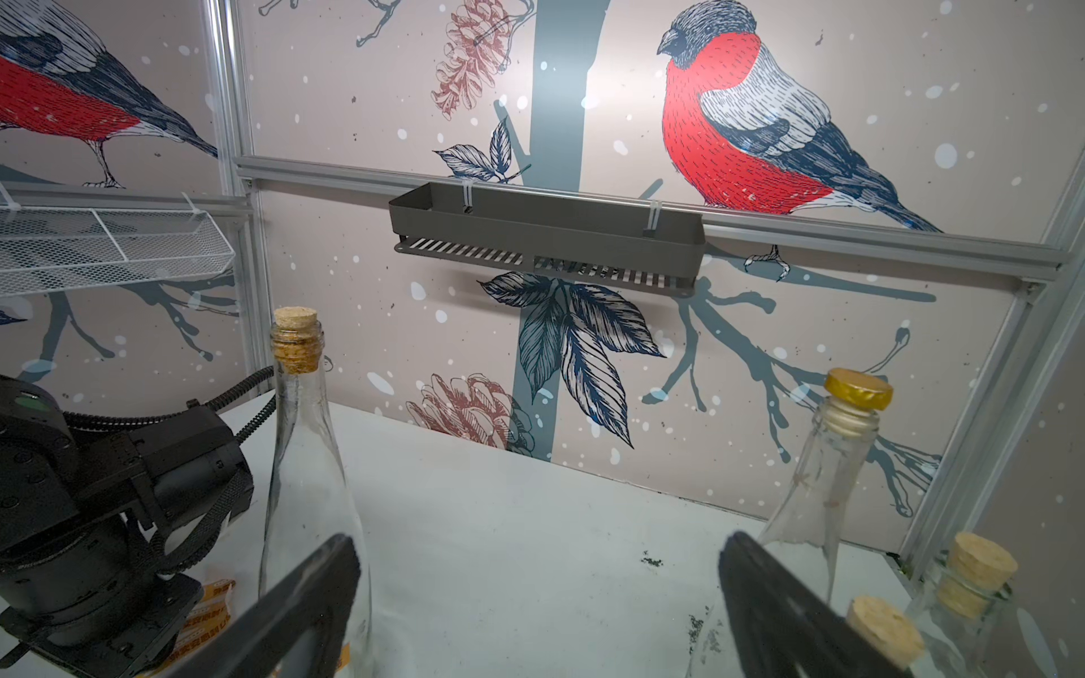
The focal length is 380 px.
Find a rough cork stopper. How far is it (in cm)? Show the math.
Position in the image: (295, 333)
Endpoints: (297, 307), (297, 373)
Size in pixels = 373 - 307 = 66 px
Actual size ≈ 3.8 cm
Depth = focal length * actual size / size in pixels = 380 * 3.8 / 66 = 21.9 cm
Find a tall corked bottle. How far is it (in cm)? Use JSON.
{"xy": [311, 502], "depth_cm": 25.5}
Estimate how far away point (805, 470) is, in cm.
22.8
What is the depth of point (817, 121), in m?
0.490
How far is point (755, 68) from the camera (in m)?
0.496
